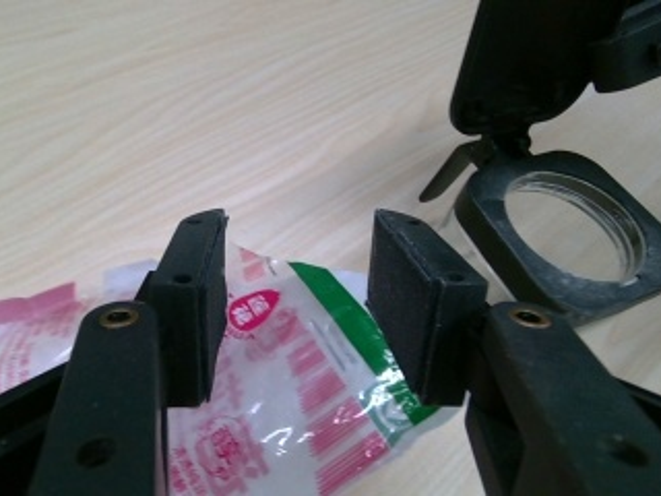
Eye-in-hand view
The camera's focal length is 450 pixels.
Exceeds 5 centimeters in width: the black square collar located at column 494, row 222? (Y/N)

Y

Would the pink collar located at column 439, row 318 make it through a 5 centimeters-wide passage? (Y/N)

not in this picture

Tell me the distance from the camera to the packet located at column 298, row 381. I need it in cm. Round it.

16 centimeters

